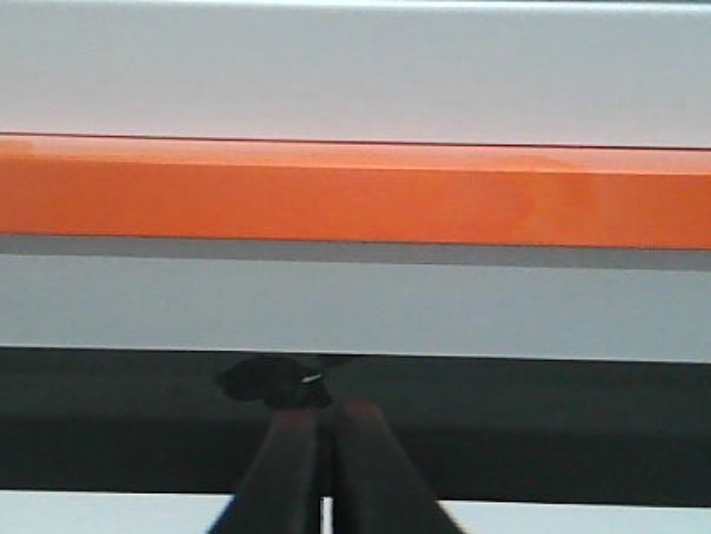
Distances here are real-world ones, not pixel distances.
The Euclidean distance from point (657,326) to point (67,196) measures 16.2 cm.
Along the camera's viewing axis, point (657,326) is 24.5 cm out.
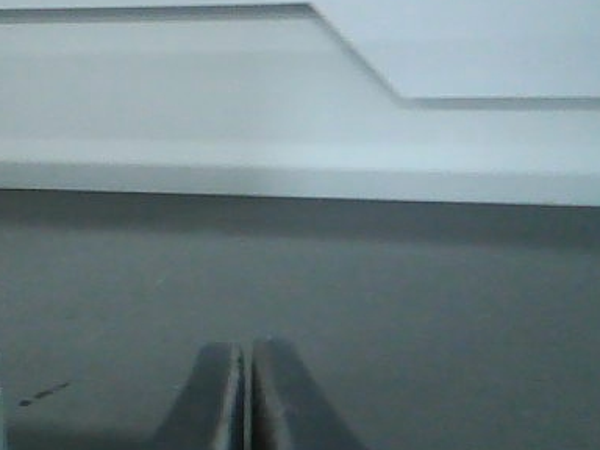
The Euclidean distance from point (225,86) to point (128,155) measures 16.4 cm.
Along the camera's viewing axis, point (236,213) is 90.0 cm out.
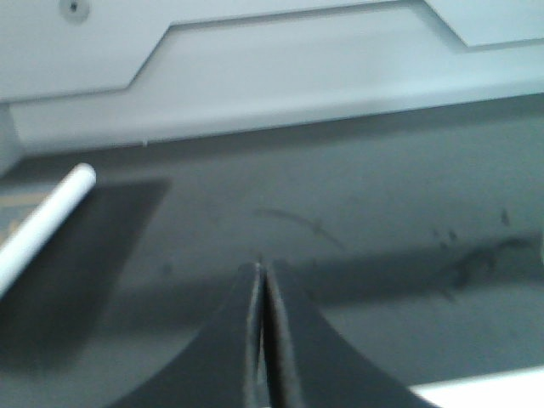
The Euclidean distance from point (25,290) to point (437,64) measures 90.2 cm.
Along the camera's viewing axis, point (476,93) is 98.9 cm out.
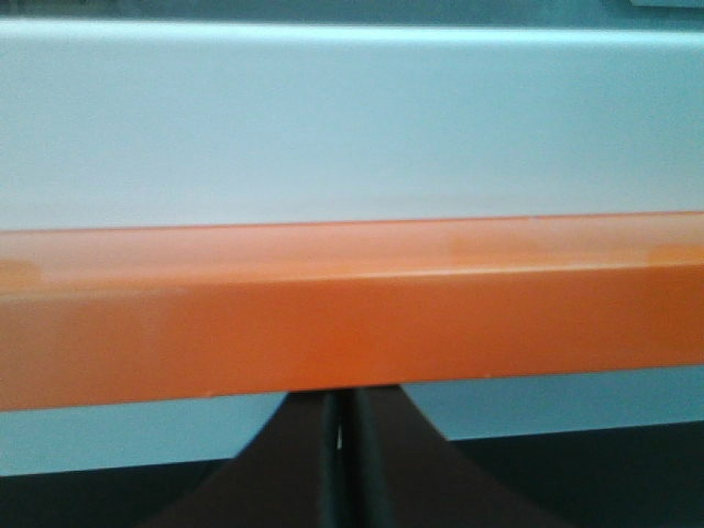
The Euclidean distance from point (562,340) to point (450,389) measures 8.9 cm.
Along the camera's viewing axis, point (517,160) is 11.4 cm out.
